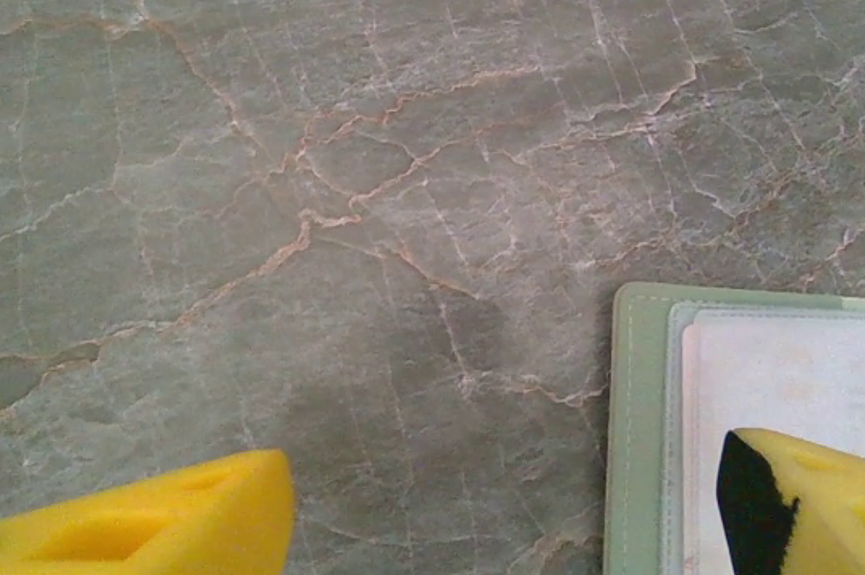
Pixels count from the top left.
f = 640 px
lateral move to align with the card holder located at 796,390: Right 7.1 cm
gripper advance to level with the card holder located at 796,390: 5.3 cm
